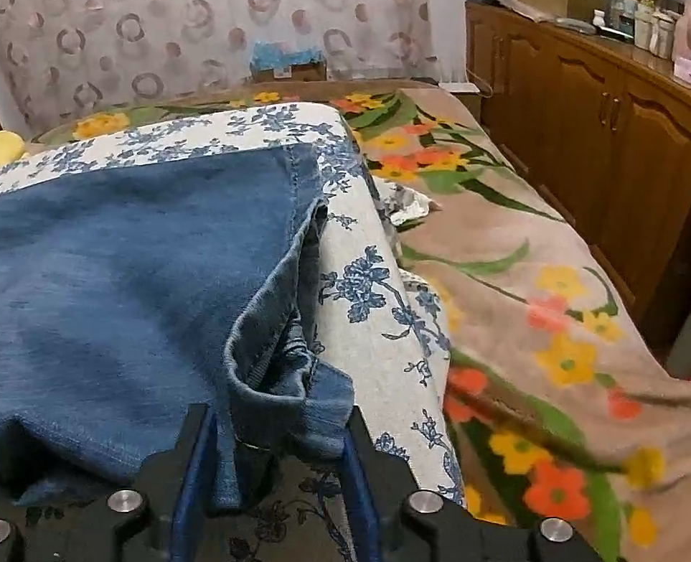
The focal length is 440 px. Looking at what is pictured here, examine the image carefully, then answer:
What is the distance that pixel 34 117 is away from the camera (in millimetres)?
1858

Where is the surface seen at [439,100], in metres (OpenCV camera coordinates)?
(0.304, -0.556, 1.284)

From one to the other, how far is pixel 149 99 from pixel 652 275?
2.224 m

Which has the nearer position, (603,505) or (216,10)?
(603,505)

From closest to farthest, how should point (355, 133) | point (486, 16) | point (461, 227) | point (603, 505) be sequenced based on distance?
1. point (603, 505)
2. point (461, 227)
3. point (355, 133)
4. point (486, 16)

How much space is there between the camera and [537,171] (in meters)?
1.570

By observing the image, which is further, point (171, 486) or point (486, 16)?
point (486, 16)

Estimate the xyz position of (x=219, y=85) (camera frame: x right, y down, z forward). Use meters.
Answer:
(-0.588, -0.979, 2.001)

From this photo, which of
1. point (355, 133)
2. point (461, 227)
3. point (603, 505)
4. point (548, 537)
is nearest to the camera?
point (548, 537)

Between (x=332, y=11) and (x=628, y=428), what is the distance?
2055 millimetres

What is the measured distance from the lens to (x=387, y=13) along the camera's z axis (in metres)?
1.873

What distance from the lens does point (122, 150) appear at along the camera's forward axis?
0.405 metres

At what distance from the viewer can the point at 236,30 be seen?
1841mm

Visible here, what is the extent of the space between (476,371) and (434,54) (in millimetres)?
1993

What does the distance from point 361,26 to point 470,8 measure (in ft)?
1.788

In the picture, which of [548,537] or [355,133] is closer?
[548,537]

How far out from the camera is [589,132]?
1.204m

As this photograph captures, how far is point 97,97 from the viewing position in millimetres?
1890

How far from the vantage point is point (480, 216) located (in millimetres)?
753

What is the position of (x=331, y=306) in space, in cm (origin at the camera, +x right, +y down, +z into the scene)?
(-0.7, 1.3, 22.5)

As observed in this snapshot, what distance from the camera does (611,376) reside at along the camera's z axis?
0.484m

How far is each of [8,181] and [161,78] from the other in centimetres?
183.6

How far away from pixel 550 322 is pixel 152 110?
133.3cm
